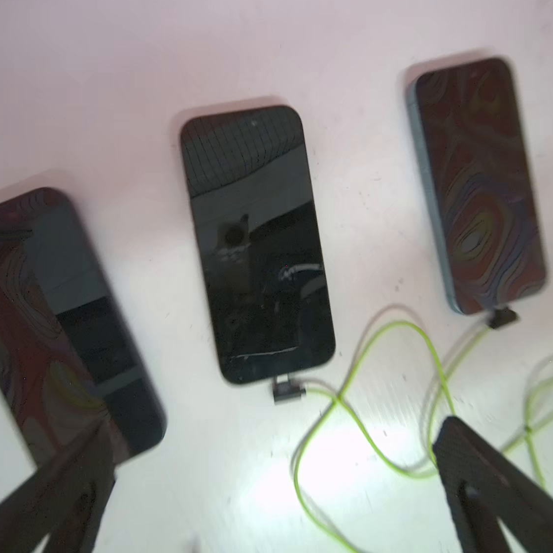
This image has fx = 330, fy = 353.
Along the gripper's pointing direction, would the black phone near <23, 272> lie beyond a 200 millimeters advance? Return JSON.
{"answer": false}
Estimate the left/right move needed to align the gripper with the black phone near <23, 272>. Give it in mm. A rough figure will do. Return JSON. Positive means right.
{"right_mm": -131}
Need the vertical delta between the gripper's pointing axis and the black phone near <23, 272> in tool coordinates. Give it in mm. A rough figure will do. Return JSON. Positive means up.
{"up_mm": 1}
